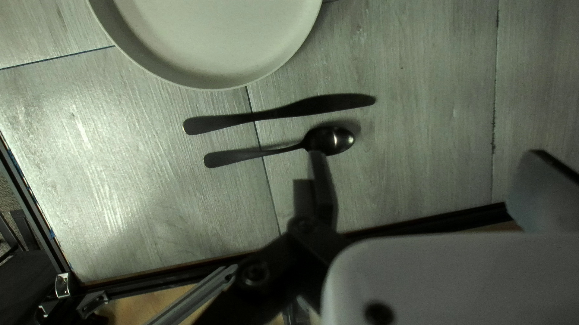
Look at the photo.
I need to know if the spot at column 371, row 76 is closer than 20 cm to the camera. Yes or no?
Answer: No.
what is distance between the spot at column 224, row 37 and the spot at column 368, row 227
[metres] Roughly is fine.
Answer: 0.32 m.
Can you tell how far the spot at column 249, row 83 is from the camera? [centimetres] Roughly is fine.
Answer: 37 cm.
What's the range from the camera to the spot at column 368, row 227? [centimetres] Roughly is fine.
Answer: 48 cm.
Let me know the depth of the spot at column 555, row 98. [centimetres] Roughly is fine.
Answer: 42 cm.
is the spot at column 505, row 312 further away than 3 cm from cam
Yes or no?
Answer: Yes.
